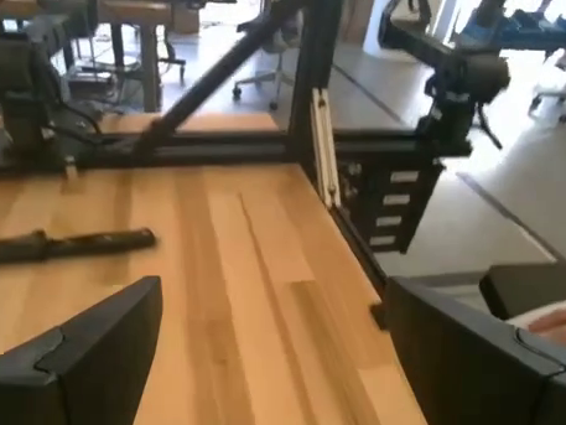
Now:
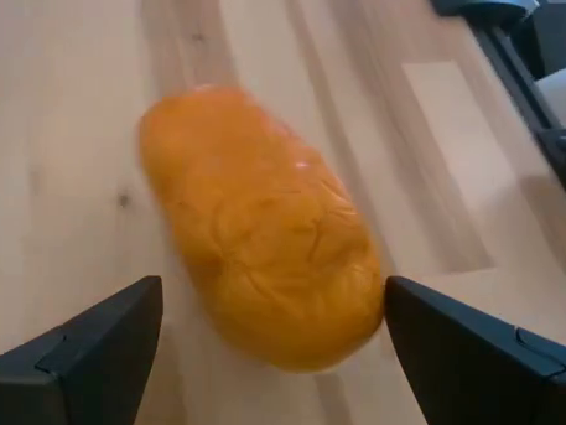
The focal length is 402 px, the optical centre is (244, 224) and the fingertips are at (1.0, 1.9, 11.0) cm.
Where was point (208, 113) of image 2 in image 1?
out of view
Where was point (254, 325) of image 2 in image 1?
out of view
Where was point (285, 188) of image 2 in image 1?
out of view
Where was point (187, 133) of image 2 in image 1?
out of view
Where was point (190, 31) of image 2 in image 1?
[219, 357]
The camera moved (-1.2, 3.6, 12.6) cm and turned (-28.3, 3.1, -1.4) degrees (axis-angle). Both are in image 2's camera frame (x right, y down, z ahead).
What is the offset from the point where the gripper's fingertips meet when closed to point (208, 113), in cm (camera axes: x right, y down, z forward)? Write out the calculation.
In image 1: out of view, so can't triangulate
Depth ≈ 10.9 cm
Right of the camera = (x − centre x) × depth / focal length = (208 − 244) × 10.9 / 402 = -1.0 cm
Down from the camera = (y − centre y) × depth / focal length = (113 − 224) × 10.9 / 402 = -3.0 cm
From the fingertips = (right, down, depth) − fingertips = (-1.0, -3.0, 10.9) − (1.0, 1.9, 11.0) = (-2.0, -4.9, -0.1) cm
Between the fingers? no
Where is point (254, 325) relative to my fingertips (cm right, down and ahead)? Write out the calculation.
In image 1: out of view, so can't triangulate
Depth ≈ 9.0 cm
Right of the camera = (x − centre x) × depth / focal length = (254 − 244) × 9.0 / 402 = 0.2 cm
Down from the camera = (y − centre y) × depth / focal length = (325 − 224) × 9.0 / 402 = 2.3 cm
From the fingertips = (right, down, depth) − fingertips = (0.2, 2.3, 9.0) − (1.0, 1.9, 11.0) = (-0.8, 0.4, -2.0) cm
Between the fingers? yes
